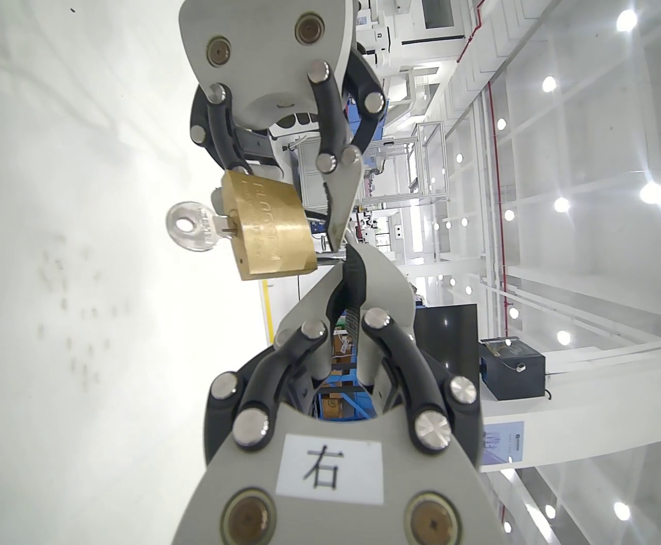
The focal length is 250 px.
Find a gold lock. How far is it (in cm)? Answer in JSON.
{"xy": [271, 244], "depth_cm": 11.0}
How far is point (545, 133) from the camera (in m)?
3.893
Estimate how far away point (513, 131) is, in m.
4.584
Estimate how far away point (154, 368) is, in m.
0.243
